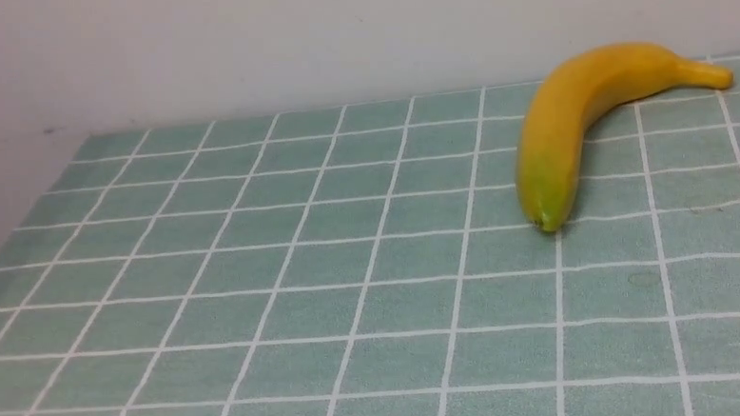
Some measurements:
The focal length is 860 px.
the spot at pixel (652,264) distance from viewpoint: 38.4 centimeters
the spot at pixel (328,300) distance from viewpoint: 42.3 centimeters
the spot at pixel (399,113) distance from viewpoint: 57.4 centimeters
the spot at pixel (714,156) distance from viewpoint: 44.2 centimeters
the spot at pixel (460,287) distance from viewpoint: 40.4 centimeters
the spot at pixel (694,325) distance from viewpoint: 34.6 centimeters
